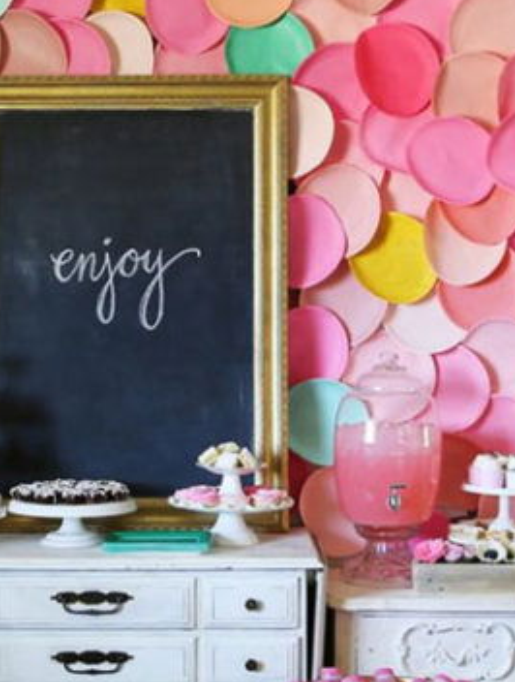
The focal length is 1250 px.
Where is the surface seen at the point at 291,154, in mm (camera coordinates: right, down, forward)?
(83, -449, 3042)

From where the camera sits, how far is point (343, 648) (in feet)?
8.89

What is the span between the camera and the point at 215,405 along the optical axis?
3008 mm

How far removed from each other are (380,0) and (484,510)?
1.26m

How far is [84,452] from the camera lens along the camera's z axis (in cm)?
302

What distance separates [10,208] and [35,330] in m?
0.30

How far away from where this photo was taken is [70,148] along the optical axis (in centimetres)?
304

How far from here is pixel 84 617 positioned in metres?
2.65

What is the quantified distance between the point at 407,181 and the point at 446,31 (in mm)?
368

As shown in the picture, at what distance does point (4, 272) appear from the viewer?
3.03 m

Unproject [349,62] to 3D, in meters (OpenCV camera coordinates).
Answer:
(0.22, -0.67, 3.05)

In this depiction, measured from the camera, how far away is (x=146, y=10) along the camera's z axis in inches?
120

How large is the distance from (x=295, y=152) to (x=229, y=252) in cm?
29

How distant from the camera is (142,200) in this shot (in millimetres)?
3034

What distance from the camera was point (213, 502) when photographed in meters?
2.80

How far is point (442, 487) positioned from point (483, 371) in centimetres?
30

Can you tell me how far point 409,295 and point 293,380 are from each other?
0.35 meters

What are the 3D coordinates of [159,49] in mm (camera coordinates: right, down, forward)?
(-235, -701, 3064)
